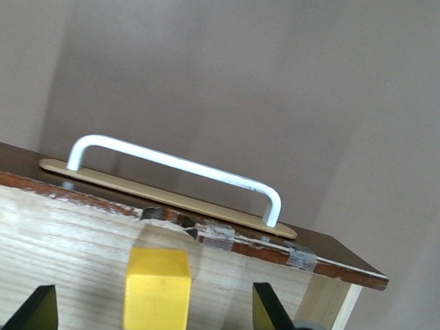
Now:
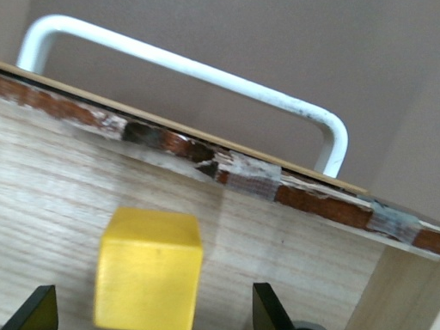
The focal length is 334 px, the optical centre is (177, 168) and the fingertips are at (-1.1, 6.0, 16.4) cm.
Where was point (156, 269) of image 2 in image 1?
[162, 292]
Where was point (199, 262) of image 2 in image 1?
[189, 286]
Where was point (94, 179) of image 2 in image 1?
[114, 229]
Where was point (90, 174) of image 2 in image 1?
[112, 225]
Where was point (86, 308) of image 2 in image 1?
[112, 317]
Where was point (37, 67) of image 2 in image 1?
[79, 166]
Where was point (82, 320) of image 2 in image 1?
[109, 326]
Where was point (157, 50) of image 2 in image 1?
[157, 153]
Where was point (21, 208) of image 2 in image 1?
[64, 251]
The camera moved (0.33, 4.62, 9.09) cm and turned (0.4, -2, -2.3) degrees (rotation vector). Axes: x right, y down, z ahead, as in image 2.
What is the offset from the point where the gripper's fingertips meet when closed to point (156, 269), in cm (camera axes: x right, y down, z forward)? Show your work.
Match in image 1: (162, 292)
Lens distortion: small
Corrected for the turn = (162, 292) rotated by (-0.4, 2, 2.3) degrees = (169, 294)
Parallax in y = 294 - 269 = 25 px
Pixels from centre = 294 - 168 = 126 px
Depth = (focal length · move down - pixels from centre · move ahead) / parallax = (334 · 4.62 - 126 · 9.09) / 25 = (1543.08 - 1145.34) / 25 = 397.74 / 25 = 15.9 cm
Right of the camera = (x - centre x) · depth / focal length = (156 - 177) · 15.9 / 334 = -1.0 cm
Down from the camera = (y - centre y) · depth / focal length = (269 - 168) · 15.9 / 334 = 4.8 cm
Offset = (right, down, depth) - fingertips = (-1.0, 4.8, 15.9) - (-1.1, 6.0, 16.4) = (0.1, -1.2, -0.5) cm
Is that point where the fingertips would close? maybe
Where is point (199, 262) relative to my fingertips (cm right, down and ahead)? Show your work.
Match in image 1: (189, 286)
Lens distortion: small
Corrected for the turn = (189, 286) rotated by (-0.4, 2, 2.3) degrees = (196, 289)
Parallax in y = 289 - 262 = 27 px
Pixels from centre = 289 - 168 = 121 px
Depth = (focal length · move down - pixels from centre · move ahead) / parallax = (334 · 4.62 - 121 · 9.09) / 27 = (1543.08 - 1099.89) / 27 = 443.19 / 27 = 16.4 cm
Right of the camera = (x - centre x) · depth / focal length = (199 - 177) · 16.4 / 334 = 1.1 cm
Down from the camera = (y - centre y) · depth / focal length = (262 - 168) · 16.4 / 334 = 4.6 cm
Offset = (right, down, depth) - fingertips = (1.1, 4.6, 16.4) - (-1.1, 6.0, 16.4) = (2.2, -1.4, 0.0) cm
Is that point where the fingertips would close? maybe
